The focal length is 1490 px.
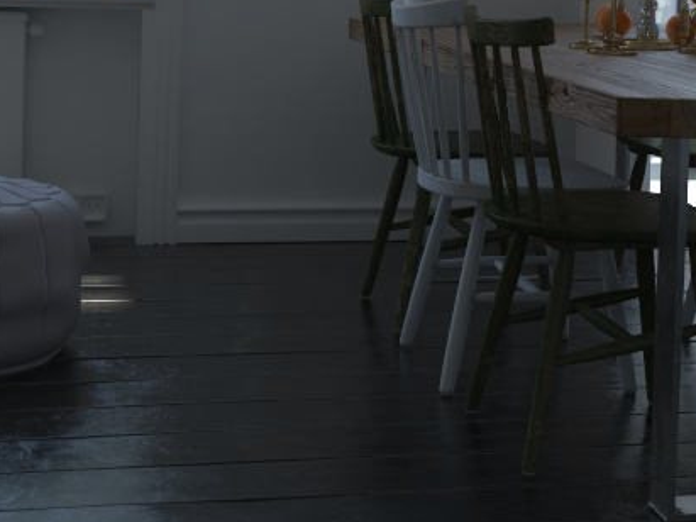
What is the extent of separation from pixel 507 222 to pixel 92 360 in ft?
3.64

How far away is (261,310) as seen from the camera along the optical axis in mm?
3898

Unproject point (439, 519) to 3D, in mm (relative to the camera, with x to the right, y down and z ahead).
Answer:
(152, 418, 2595)

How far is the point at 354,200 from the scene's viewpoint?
4.78 meters

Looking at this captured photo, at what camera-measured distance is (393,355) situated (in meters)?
3.54

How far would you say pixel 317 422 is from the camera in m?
3.05

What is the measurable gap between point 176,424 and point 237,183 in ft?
5.80

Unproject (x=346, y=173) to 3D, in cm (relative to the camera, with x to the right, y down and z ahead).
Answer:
(-1, -27, 476)

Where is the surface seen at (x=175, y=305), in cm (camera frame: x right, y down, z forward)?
(-44, 11, 393)

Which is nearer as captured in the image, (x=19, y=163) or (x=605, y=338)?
(x=605, y=338)

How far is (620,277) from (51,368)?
1.76 metres

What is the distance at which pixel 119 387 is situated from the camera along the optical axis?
3.25m

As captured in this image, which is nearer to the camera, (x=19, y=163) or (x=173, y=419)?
(x=173, y=419)

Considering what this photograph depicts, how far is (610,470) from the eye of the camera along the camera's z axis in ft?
9.30

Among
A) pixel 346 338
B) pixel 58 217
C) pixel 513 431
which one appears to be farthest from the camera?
pixel 346 338

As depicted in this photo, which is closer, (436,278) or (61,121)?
(436,278)

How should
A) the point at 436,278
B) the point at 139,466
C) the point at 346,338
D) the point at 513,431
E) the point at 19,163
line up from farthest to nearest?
the point at 19,163 > the point at 436,278 > the point at 346,338 > the point at 513,431 > the point at 139,466

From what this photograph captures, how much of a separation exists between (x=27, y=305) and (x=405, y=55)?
3.19ft

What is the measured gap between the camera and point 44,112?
465 cm

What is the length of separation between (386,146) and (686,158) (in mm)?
1345

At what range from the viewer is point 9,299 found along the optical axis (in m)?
3.23

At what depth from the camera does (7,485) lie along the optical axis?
2.69 metres

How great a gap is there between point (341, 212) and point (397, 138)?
36.3 inches
